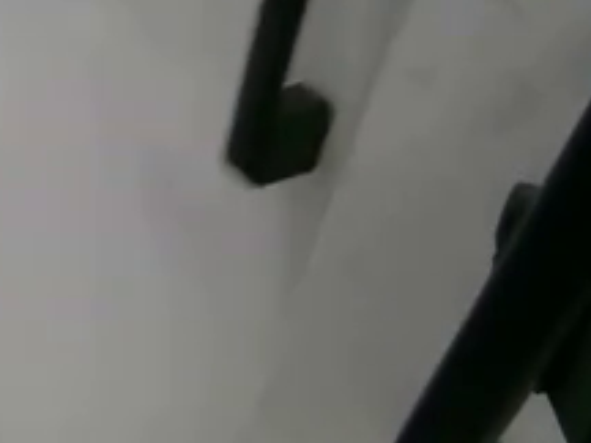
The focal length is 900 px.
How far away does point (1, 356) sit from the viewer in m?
0.349

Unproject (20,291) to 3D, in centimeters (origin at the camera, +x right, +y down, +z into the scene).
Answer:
(-9.9, 2.5, 30.9)

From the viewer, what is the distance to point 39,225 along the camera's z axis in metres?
0.281

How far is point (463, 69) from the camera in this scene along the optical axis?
5.76 inches

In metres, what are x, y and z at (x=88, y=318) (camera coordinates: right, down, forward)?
(-0.064, 0.031, 0.272)

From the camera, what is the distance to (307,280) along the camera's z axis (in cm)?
18.6

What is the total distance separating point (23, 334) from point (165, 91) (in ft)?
0.506

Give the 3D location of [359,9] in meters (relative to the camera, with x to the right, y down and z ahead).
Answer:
(0.010, -0.035, 0.157)

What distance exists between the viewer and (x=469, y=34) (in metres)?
0.144

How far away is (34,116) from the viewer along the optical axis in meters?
0.263

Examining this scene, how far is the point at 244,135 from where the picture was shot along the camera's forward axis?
6.69 inches

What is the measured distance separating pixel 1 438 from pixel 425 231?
0.282 metres

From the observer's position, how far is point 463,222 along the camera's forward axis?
0.156 meters

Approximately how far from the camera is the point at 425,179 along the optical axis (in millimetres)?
158

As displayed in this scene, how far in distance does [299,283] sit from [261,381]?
0.033m

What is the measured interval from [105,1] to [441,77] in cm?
10.1

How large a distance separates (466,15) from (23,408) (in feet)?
0.864
